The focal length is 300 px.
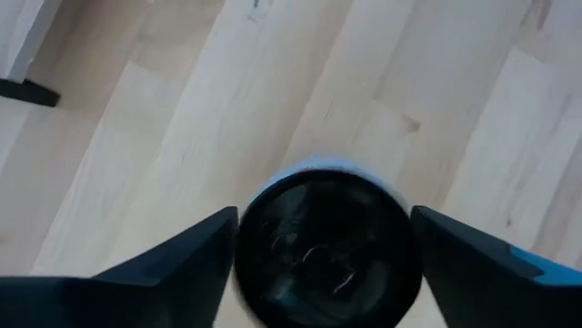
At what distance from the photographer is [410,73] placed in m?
0.246

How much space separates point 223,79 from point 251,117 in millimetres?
37

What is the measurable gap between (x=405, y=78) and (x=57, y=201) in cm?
29.4

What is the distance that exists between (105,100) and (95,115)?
0.043ft

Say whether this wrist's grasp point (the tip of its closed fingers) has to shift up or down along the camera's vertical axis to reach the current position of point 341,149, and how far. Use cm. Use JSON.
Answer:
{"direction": "up", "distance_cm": 3.3}

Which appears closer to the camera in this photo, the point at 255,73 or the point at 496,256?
the point at 496,256

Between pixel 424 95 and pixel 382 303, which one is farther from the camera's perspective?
pixel 424 95

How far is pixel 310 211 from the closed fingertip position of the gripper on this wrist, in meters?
0.005

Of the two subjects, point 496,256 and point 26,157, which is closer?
point 496,256

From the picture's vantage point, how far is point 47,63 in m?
0.221

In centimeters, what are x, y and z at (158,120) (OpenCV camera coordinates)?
(-10.6, -3.6, 23.0)

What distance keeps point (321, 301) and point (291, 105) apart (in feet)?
0.534

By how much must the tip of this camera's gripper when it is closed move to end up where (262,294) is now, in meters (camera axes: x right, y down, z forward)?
(-0.022, 0.029, 0.001)

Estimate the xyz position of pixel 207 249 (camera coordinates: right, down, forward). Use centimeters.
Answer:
(-2.3, 2.2, 7.9)

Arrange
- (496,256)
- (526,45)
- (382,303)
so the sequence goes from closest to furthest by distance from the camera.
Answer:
(496,256) < (382,303) < (526,45)

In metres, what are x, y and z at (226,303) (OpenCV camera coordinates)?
(-0.054, 0.111, 0.238)

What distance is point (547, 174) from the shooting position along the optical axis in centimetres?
26.0

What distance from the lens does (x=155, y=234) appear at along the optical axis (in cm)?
23.2

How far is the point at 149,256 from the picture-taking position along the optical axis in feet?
0.221

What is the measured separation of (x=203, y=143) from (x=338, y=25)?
146 mm

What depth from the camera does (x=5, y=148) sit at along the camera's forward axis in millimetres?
221

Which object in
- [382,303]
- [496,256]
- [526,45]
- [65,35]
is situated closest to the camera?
[496,256]

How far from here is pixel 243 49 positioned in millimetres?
234

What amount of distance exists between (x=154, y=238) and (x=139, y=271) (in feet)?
0.631

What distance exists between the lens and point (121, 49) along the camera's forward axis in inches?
8.89

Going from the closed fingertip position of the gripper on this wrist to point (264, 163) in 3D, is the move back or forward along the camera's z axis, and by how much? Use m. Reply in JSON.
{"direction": "forward", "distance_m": 0.128}

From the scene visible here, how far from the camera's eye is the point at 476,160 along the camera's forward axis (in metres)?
0.254
